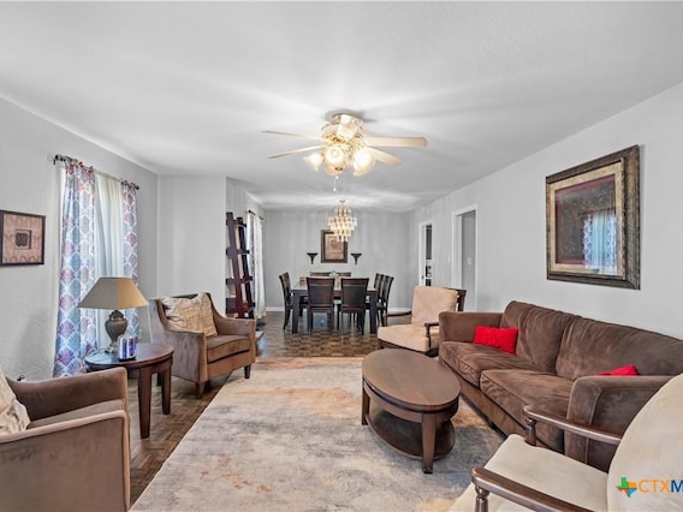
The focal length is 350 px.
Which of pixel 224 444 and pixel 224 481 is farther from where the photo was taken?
pixel 224 444

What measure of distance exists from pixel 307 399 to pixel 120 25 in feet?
9.47

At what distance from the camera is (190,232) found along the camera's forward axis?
4.67 meters

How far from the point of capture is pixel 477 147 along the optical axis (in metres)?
3.35

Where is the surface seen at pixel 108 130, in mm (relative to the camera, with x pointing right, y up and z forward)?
(-1981, 1068, 2914)

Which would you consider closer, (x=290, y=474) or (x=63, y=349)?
(x=290, y=474)

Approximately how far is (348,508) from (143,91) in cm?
270

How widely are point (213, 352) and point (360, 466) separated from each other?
1738mm

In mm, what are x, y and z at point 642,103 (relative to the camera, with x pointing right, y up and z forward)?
(2016, 1020, 2377)

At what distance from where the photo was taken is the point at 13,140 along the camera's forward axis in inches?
95.8

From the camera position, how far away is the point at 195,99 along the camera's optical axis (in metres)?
2.30

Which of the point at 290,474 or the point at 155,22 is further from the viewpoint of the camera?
the point at 290,474

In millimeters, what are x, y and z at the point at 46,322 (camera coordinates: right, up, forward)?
(-2371, -535, 2740)

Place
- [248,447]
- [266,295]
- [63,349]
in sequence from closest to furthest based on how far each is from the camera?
1. [248,447]
2. [63,349]
3. [266,295]

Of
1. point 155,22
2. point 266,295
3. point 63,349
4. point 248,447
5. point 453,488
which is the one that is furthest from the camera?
point 266,295

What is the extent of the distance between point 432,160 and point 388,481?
10.0 feet

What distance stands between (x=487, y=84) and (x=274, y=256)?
265 inches

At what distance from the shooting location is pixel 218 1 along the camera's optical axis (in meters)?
1.39

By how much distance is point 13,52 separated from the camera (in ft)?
5.79

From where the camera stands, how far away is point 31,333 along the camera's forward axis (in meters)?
2.61

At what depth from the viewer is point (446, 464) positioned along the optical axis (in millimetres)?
2185

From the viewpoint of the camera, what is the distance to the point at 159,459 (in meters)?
2.18

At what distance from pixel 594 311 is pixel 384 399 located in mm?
1889
